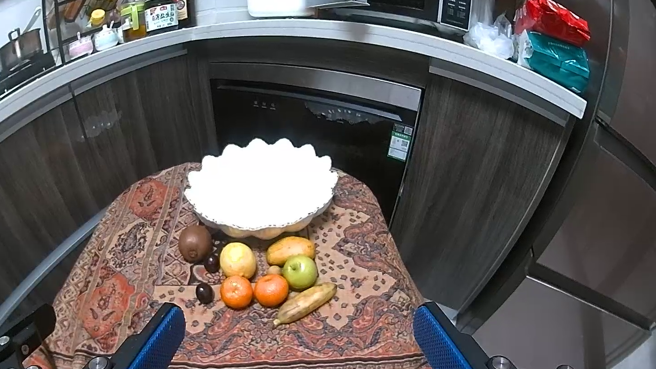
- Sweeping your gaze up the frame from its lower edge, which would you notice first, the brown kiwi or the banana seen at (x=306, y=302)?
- the banana
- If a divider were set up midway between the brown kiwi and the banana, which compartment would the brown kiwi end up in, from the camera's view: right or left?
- left
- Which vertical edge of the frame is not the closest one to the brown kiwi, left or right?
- right
